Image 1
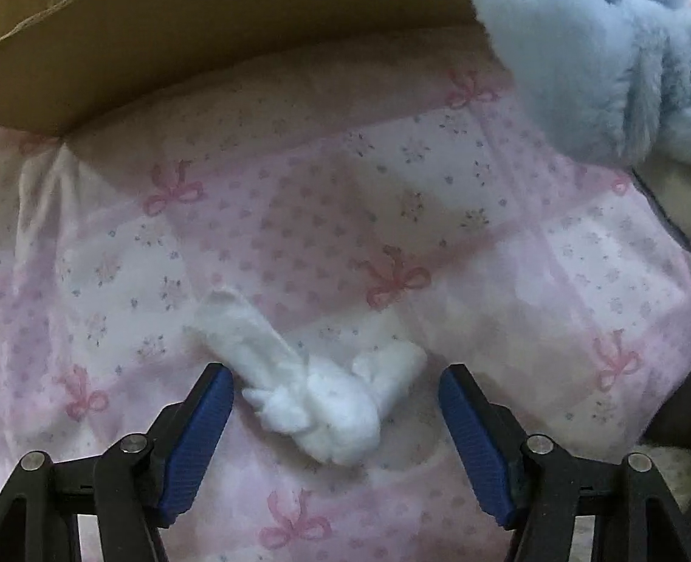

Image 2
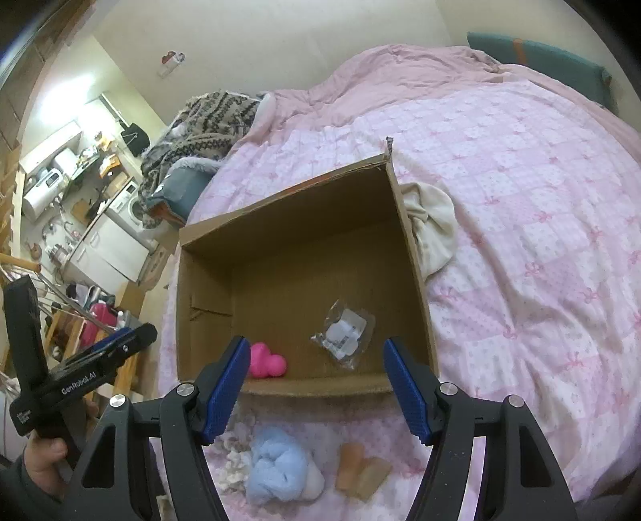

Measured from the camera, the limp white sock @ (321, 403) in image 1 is 10.5cm away.
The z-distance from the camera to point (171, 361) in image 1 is 12.1cm.
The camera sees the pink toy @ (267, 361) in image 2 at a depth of 28.3cm.
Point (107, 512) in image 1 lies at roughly 4.9cm from the camera.
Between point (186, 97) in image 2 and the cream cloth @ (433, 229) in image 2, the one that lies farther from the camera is point (186, 97) in image 2.
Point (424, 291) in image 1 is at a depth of 13.2cm.
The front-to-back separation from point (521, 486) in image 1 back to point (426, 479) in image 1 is 4.6cm.
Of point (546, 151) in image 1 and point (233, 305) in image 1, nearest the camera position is point (233, 305) in image 1.
